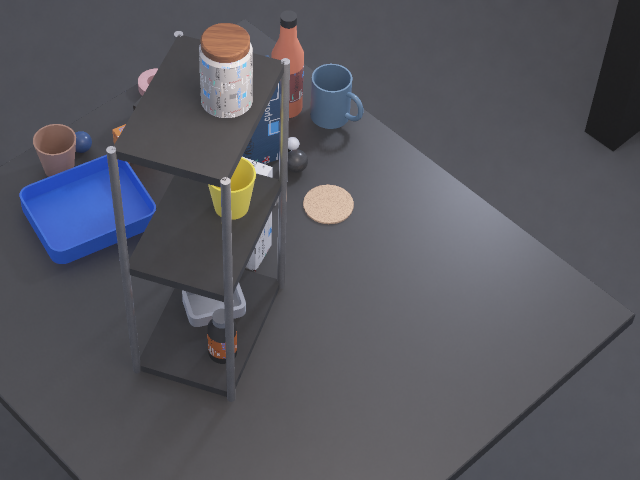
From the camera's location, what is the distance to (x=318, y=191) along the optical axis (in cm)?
256.9

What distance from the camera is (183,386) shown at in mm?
2299

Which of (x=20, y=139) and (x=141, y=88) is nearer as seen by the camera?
(x=141, y=88)

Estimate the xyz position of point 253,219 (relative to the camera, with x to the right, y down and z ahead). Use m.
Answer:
(-0.102, -0.032, 2.171)

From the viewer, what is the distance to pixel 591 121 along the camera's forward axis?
3.721 metres

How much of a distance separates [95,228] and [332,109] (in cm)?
49.5

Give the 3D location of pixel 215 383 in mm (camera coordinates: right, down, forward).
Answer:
(-169, 232, 2286)

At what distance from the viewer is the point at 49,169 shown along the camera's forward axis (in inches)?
100.24

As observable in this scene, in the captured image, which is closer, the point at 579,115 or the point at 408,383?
the point at 408,383

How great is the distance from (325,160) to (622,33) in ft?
3.827

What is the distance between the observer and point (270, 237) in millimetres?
2468

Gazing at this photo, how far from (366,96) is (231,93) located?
194.5 cm

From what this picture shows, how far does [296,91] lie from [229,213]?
76.4 cm

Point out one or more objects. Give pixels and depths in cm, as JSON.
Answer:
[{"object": "tray", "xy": [84, 209], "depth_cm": 252.5}, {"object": "ball", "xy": [297, 161], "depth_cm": 257.0}]

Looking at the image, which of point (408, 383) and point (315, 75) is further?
point (315, 75)

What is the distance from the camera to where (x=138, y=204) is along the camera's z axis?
2536 mm

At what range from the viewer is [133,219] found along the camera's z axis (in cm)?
251.4

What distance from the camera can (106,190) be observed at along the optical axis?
8.381 feet
